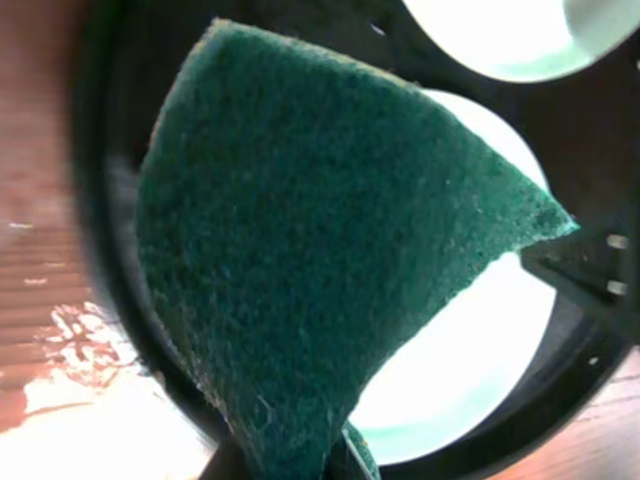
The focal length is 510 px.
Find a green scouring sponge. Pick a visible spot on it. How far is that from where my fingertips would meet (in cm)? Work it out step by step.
Where the fingertips would meet: pixel (280, 448), depth ≈ 9.5 cm
Green scouring sponge: pixel (334, 207), depth ≈ 6.8 cm
Ahead = object depth − fingertip depth = 6.8 − 9.5 = -2.7 cm
Right of the fingertips ≈ 0.8 cm
Down from the fingertips ≈ -4.2 cm
Total distance = √(ahead² + right² + down²) = √((-2.7)² + 0.8² + (-4.2)²) = 5.1 cm
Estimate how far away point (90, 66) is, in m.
0.189
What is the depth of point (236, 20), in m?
0.208
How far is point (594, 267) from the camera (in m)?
0.244
